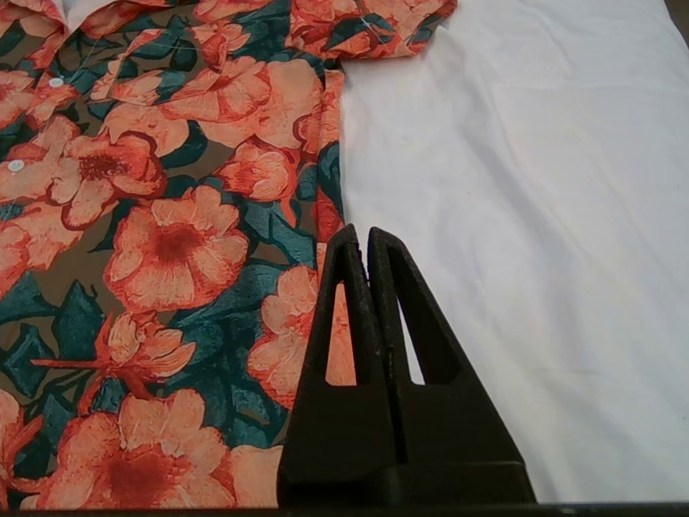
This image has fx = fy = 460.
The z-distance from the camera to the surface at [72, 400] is 0.27 metres.
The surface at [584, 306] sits 0.28 metres from the camera.
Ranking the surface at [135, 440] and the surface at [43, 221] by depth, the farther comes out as the surface at [43, 221].
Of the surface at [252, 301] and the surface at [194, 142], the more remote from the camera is the surface at [194, 142].
